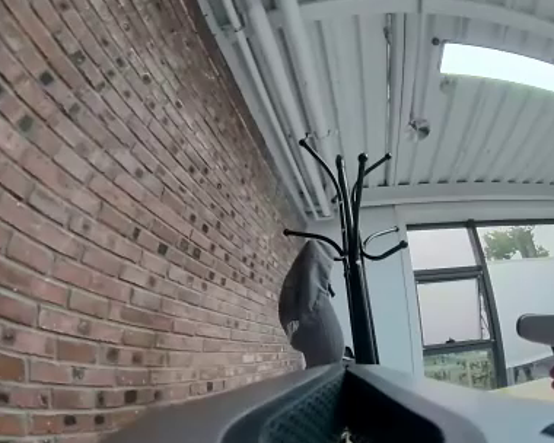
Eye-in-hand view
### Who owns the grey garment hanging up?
The photo can't tell us who owns it.

### What's the camera's distance to the garment @ (308, 311)?
0.35 m.

### From where this photo was taken, how far away is the surface at (473, 182)?
2.02 m.

### Is the stand @ (354, 274) set back farther from the camera than the surface at (325, 80)?
No.

### i need the depth for the surface at (521, 197)
1.69 m.

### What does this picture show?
It shows a room with a brick wall, a black coat stand holding a grey garment, and windows, seen from low down with part of a dark gripper at the bottom.

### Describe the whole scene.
The view looks up past a dark gripper at a black coat stand with a grey garment hanging on it. A brick wall fills the left side, and windows are on the right. Above is a pale ribbed ceiling with pipes and a bright skylight or light panel.

